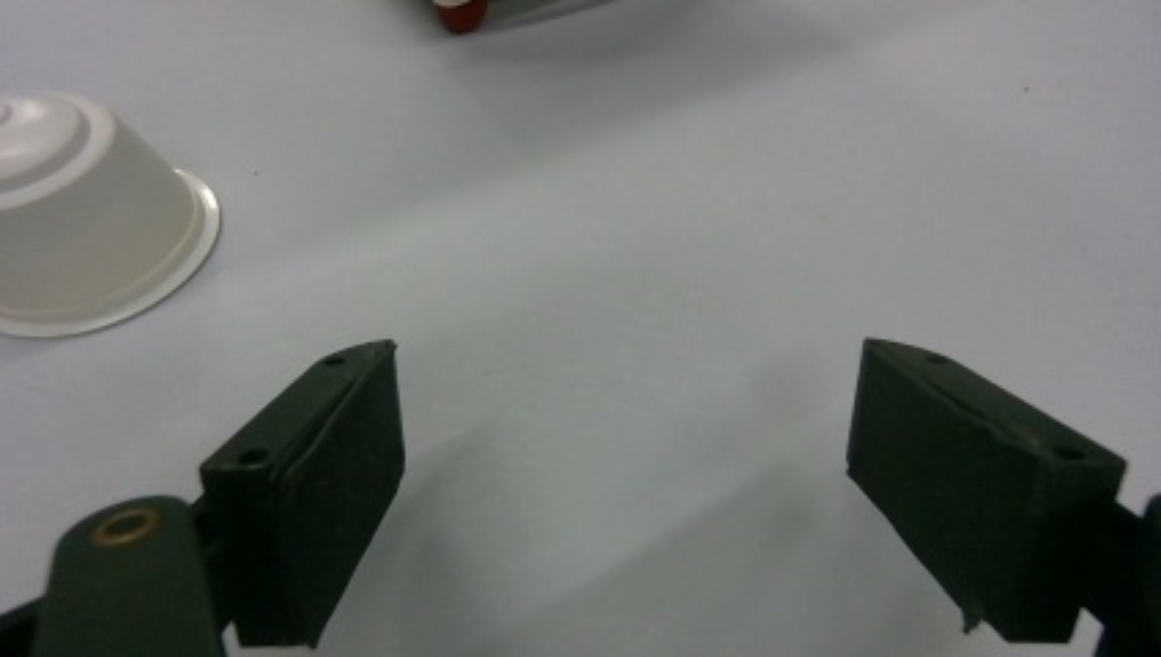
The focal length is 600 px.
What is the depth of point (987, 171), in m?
0.166
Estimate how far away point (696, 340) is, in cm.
12.8
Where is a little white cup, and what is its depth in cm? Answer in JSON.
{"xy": [110, 220], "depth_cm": 11.8}
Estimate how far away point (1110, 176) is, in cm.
16.7
